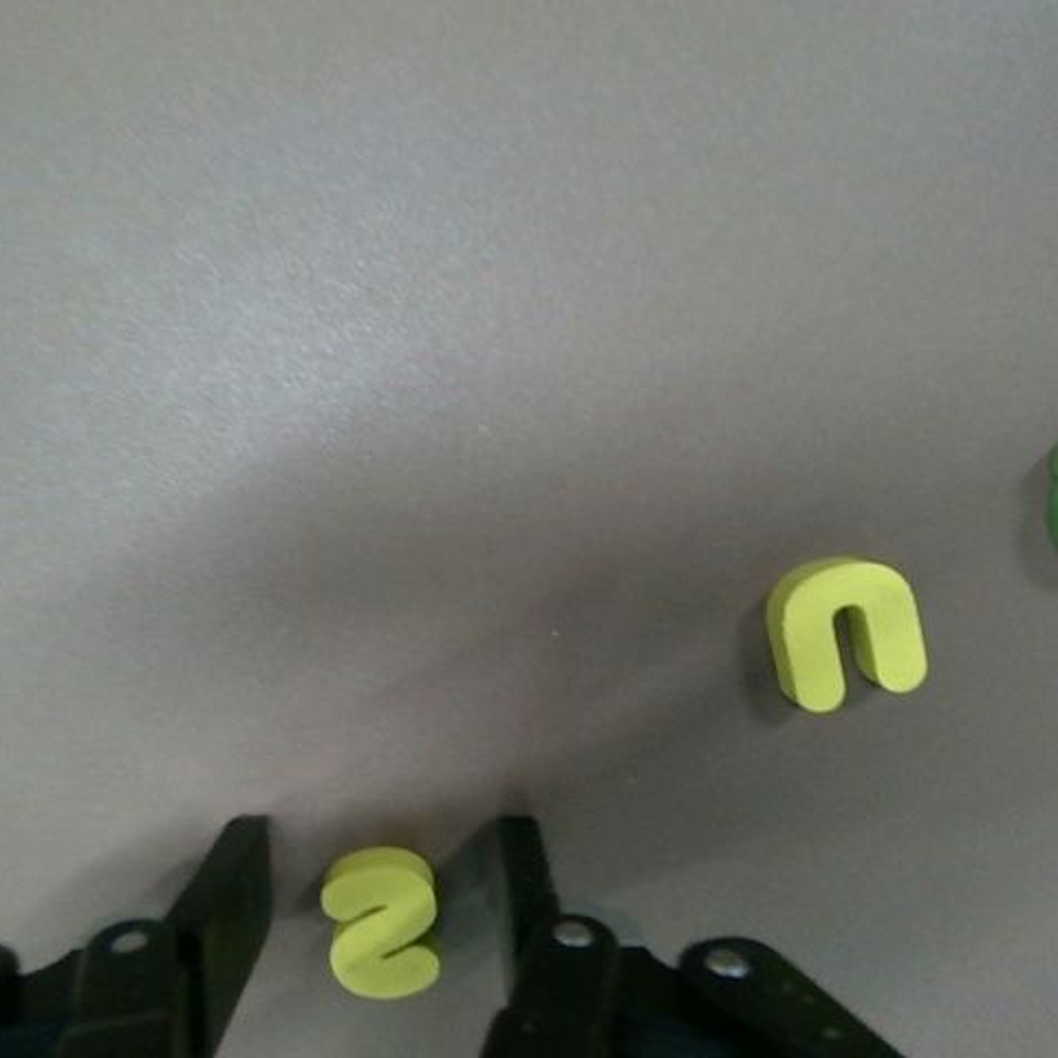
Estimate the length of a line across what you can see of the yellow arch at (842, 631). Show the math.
Physical span ≈ 2.5 cm
Endpoints: (770, 650), (917, 613)
Span in the image = √((917 - 770)² + (650 - 613)²) = 152 px
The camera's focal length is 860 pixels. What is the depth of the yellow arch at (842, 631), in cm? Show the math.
Depth = focal length · physical span / span in the image = 860 · 2.5 / 152 = 14.1 cm
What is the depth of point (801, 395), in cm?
14.6
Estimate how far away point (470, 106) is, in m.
0.140
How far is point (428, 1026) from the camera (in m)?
0.156
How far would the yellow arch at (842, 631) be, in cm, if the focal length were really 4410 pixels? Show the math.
Depth = focal length · physical span / span in the image = 4410 · 2.5 / 152 = 72.5 cm
